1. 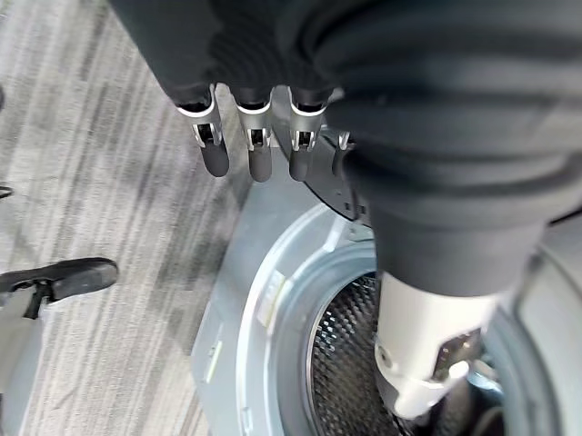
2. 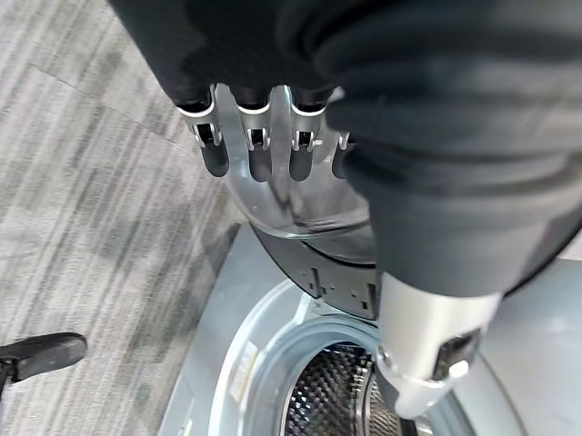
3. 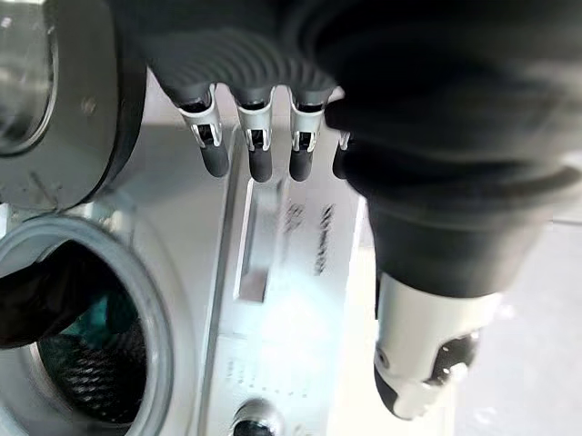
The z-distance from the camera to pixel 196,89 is 100 millimeters.
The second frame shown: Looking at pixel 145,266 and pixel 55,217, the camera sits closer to pixel 55,217.
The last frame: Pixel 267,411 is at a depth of 272 millimeters.
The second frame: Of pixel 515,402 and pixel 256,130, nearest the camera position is pixel 256,130.
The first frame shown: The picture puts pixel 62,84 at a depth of 429 millimeters.
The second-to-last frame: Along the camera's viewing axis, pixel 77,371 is 523 millimeters out.
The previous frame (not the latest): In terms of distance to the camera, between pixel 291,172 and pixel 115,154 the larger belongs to pixel 115,154.
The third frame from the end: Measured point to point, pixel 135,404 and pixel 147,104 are 626 millimeters apart.
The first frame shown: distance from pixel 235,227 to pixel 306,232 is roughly 249 millimeters
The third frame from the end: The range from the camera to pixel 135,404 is 631 millimeters.
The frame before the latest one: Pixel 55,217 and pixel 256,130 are 512 millimeters apart.
